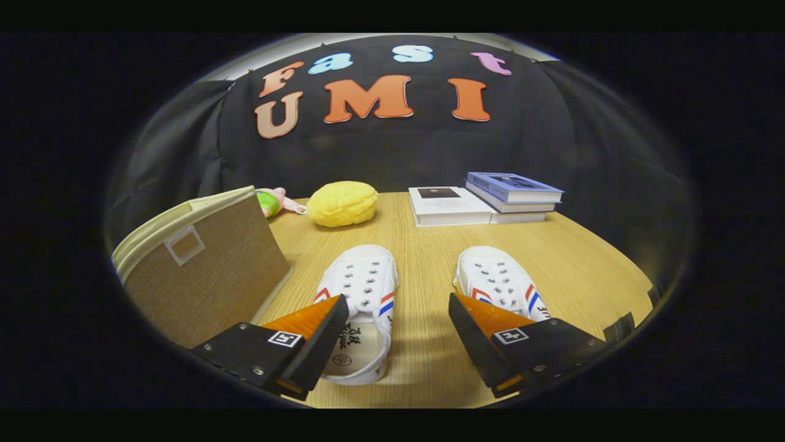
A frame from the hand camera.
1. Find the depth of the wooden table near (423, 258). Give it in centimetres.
30.5 centimetres
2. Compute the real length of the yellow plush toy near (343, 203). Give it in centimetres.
16.0 centimetres
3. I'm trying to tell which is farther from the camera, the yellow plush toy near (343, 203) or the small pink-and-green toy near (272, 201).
The small pink-and-green toy
